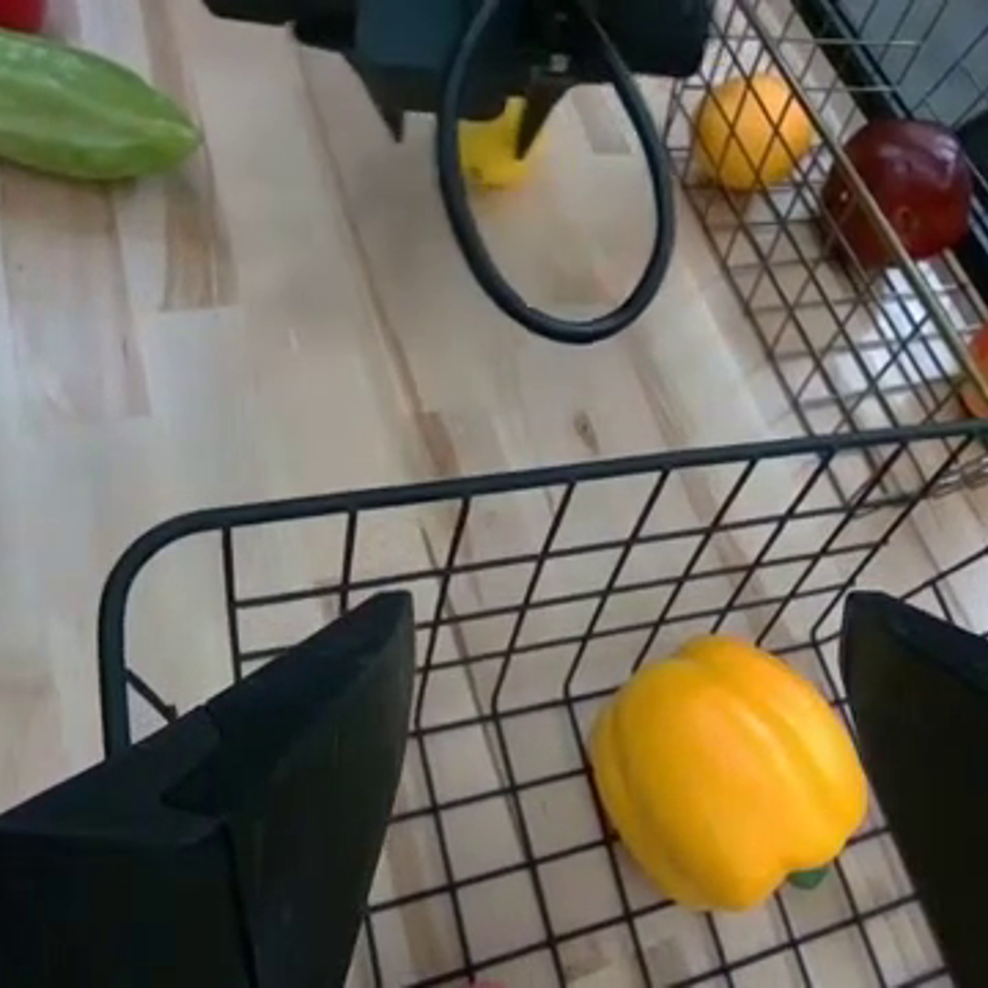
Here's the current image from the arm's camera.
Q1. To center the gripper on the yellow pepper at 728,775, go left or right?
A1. right

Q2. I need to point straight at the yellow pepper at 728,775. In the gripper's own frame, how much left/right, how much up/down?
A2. 37 mm right / 118 mm down

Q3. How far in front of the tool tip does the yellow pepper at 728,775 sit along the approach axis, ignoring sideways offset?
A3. 123 mm

